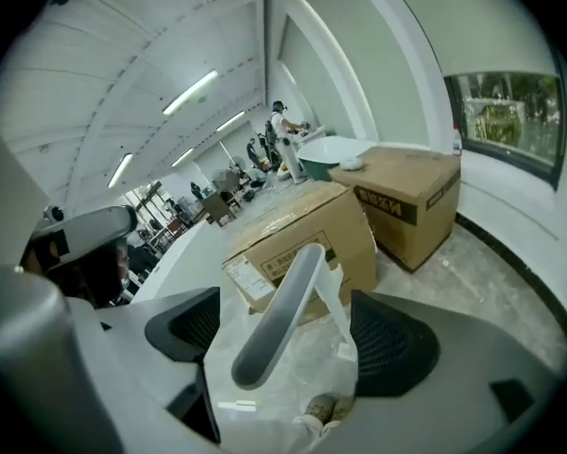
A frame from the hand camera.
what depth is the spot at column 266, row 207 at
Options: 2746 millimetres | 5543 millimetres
2746 millimetres
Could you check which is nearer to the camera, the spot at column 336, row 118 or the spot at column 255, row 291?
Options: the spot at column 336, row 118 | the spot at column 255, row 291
the spot at column 255, row 291
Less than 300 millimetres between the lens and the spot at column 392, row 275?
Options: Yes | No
No
